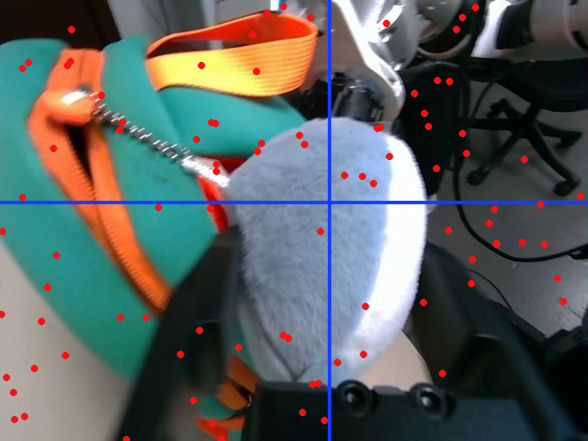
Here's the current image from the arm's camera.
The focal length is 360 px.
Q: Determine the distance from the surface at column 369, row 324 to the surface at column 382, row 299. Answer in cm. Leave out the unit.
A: 0.7
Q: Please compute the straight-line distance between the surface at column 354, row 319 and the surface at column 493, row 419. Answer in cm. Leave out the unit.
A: 3.6
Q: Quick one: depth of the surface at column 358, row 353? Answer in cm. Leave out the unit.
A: 8.9
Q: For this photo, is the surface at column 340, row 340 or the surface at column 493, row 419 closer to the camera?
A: surface at column 493, row 419
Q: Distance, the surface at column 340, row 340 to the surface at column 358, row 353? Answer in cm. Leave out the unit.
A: 0.6
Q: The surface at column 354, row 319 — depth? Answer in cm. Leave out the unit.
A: 8.8
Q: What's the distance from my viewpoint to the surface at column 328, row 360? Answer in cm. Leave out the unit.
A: 8.9
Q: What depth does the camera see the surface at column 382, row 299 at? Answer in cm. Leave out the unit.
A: 8.9
